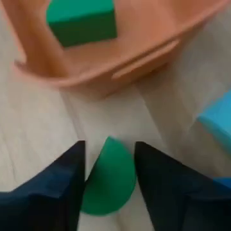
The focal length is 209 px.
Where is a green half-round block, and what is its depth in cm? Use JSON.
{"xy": [106, 180], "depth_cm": 10.0}
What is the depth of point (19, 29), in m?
0.123
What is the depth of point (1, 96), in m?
0.148
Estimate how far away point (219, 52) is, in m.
0.129
